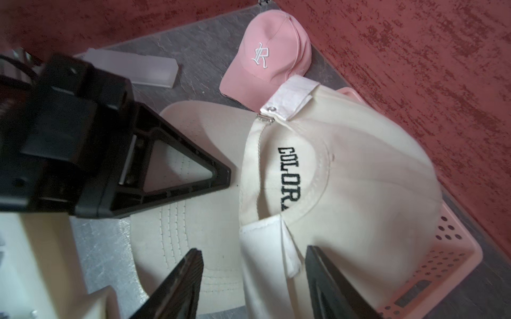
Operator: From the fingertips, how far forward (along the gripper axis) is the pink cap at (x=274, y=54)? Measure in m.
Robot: 0.391 m.
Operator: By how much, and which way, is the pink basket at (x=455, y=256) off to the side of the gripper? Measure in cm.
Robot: Right: 32.6 cm.
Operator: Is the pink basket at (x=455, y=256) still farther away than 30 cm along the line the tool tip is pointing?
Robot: No.
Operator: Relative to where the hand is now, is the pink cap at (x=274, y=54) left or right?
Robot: Right.
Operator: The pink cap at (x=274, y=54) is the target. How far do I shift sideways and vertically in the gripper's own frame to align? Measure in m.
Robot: Right: 0.045 m, up: 0.098 m.
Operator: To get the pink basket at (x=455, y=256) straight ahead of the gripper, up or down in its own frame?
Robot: Down.
